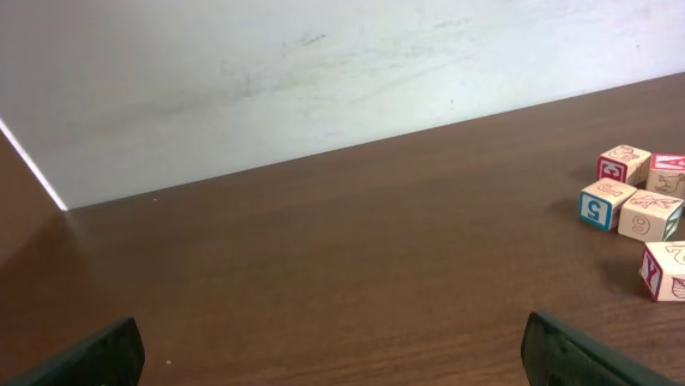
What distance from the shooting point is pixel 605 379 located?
0.222ft

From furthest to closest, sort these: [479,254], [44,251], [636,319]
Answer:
[44,251] → [479,254] → [636,319]

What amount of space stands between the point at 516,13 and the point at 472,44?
68 mm

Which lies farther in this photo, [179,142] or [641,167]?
[179,142]

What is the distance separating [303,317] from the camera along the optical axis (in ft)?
1.09

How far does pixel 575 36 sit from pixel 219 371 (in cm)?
61.5

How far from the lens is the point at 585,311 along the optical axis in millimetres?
275

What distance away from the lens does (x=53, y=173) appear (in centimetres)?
66.9

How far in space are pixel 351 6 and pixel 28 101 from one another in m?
0.53

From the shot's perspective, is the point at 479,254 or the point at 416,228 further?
the point at 416,228

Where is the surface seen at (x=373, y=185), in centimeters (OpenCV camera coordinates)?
(3.9, -1.0, 50.4)

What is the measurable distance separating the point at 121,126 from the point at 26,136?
0.17 metres

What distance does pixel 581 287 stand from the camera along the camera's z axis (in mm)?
293

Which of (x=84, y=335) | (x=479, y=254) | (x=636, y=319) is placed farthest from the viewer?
(x=84, y=335)

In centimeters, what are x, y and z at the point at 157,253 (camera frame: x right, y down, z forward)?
(-23.5, 7.7, 48.6)

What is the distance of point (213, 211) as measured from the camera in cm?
54.9

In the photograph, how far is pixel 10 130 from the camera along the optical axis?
0.63 meters

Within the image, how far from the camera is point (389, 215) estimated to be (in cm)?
43.7

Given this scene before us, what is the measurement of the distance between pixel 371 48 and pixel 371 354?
431 millimetres

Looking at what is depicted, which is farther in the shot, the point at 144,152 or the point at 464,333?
the point at 144,152

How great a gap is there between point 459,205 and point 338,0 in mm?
327

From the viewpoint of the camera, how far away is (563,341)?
80 mm

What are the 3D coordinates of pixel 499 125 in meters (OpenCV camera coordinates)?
(0.229, -0.098, 0.569)
